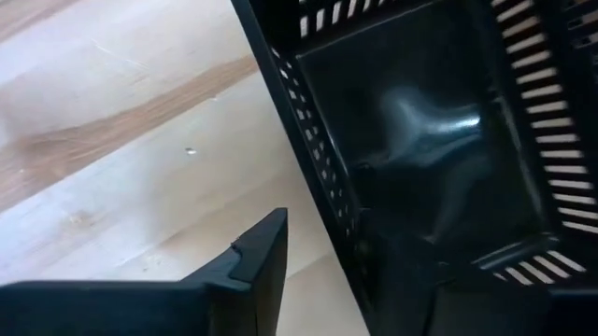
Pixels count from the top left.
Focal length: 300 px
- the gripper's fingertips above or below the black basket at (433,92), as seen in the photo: below
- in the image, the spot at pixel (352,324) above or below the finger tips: below
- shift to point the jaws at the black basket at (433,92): 5 cm right / 4 cm up
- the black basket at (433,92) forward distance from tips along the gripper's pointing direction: 5 cm
